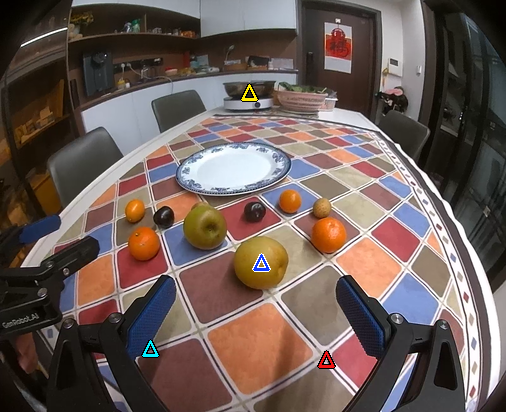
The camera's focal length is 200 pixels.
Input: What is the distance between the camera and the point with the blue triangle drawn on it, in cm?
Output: 15.7 cm
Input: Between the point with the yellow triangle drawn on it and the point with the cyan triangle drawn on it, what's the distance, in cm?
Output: 91.5 cm
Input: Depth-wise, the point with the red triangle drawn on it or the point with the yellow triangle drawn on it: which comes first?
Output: the point with the red triangle drawn on it
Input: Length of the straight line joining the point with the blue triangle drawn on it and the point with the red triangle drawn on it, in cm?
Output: 10.3 cm
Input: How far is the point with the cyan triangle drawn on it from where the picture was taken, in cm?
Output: 12.8 cm
